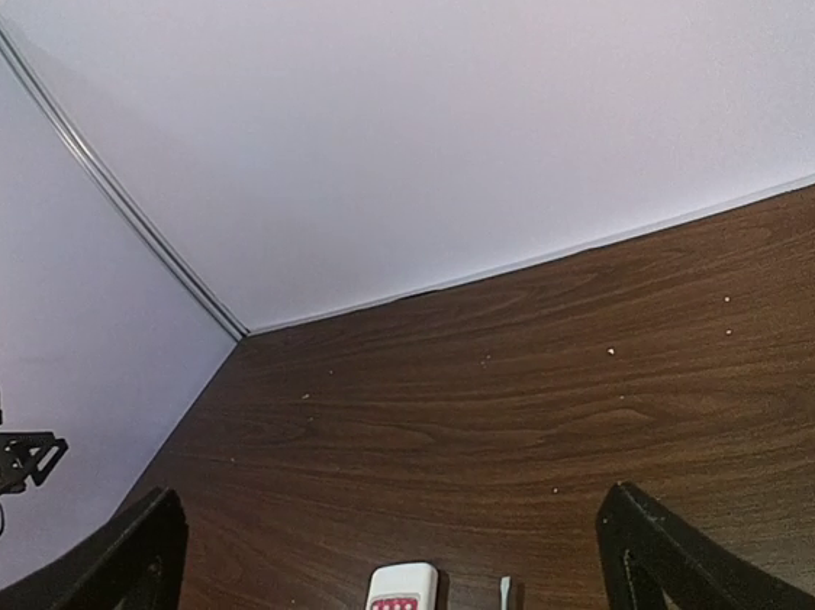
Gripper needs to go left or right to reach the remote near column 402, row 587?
Right.
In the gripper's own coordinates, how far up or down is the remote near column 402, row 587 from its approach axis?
Down: 25.7 cm.
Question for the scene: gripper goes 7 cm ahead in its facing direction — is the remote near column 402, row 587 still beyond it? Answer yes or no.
Yes.
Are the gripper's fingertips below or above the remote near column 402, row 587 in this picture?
Above.
